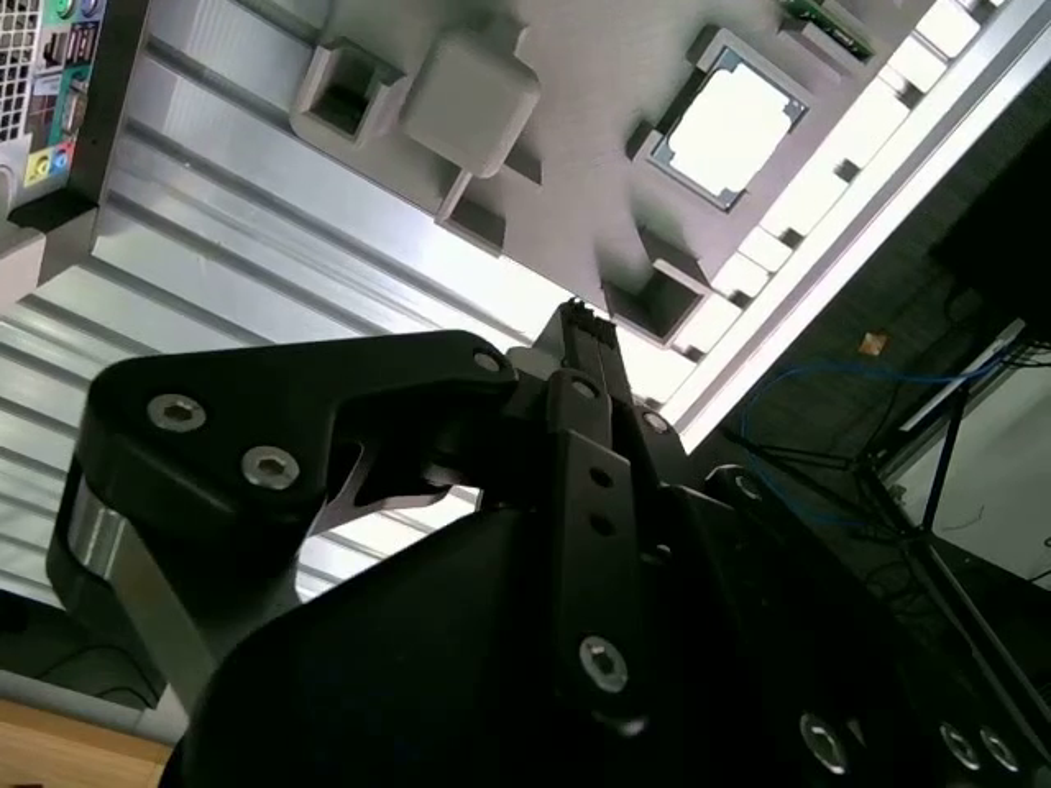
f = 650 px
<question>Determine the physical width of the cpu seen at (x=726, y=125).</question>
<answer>Approx. 4.4cm.</answer>
